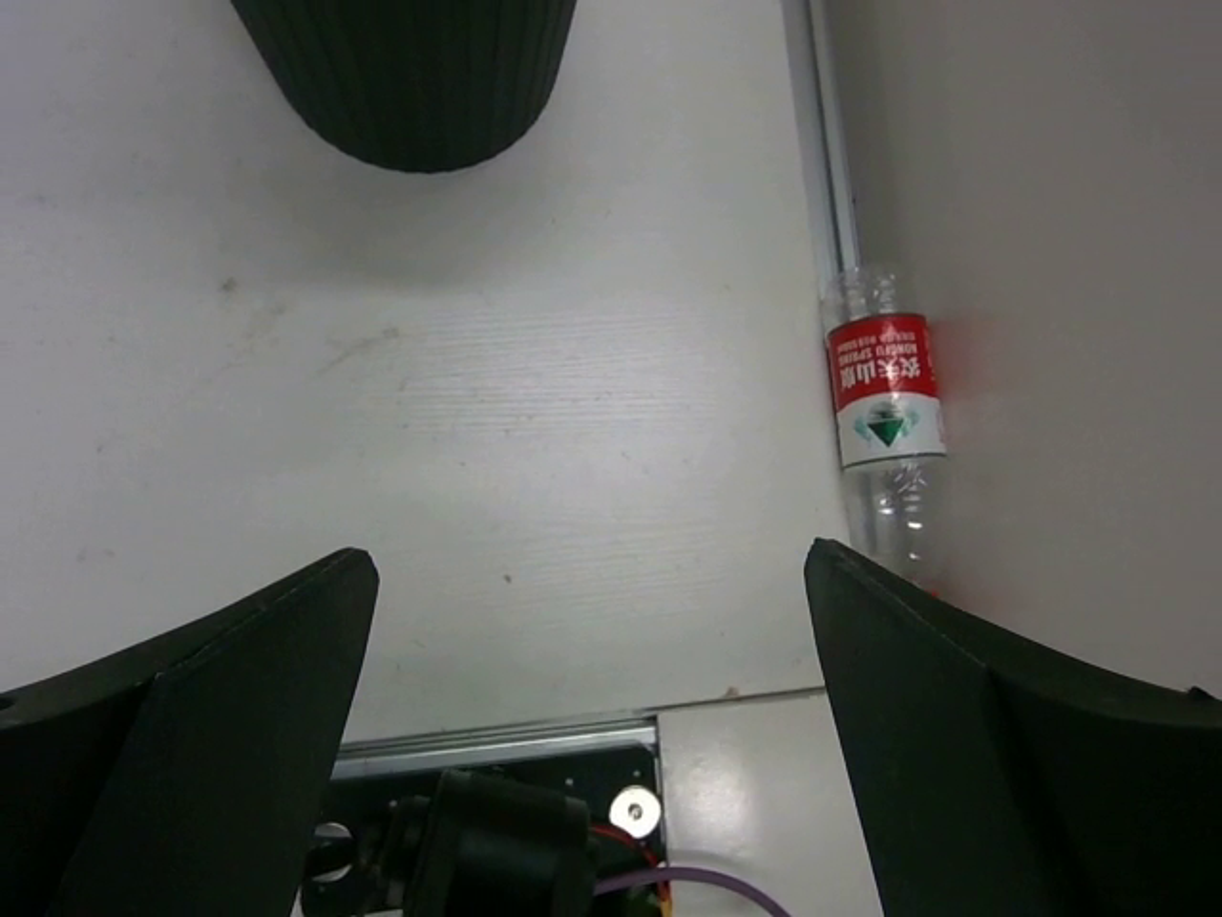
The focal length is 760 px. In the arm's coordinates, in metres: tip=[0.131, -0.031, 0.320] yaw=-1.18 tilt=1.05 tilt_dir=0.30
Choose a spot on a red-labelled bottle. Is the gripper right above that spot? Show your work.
Red-labelled bottle: pixel (881, 354)
Spot straight below the gripper: (528, 586)
Gap right in the image ≈ 0.212 m
Gap up in the image ≈ 0.137 m
Image right, in the arm's axes = (cos(yaw), sin(yaw)) = (cos(-1.18), sin(-1.18)) = (0.381, -0.925)
Image up, in the arm's axes = (-sin(yaw), cos(yaw)) = (0.925, 0.381)
Move = gap right * image right + gap up * image up = 0.212 * (0.381, -0.925) + 0.137 * (0.925, 0.381) = (0.207, -0.144) m
Goal = tip + move = (0.131, -0.031) + (0.207, -0.144) = (0.338, -0.175) m
Length of the move = sqrt(0.207^2 + (-0.144)^2) = 0.252 m
Lined up (within 0.02 m)? 0.252 >= 0.02, so no
